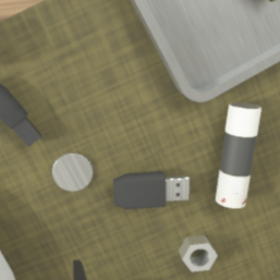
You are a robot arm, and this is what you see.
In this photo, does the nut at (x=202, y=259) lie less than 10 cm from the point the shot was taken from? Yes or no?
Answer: no
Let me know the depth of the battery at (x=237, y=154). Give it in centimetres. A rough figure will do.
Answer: Estimated at 21 cm.
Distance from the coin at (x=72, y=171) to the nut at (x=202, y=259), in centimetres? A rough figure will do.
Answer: Best guess: 9 cm.
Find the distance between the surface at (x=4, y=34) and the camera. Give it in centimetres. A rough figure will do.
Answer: 19 cm or so.
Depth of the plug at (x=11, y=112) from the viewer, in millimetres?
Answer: About 187 mm.
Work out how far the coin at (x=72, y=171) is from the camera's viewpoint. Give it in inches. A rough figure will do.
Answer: About 8 in from the camera.
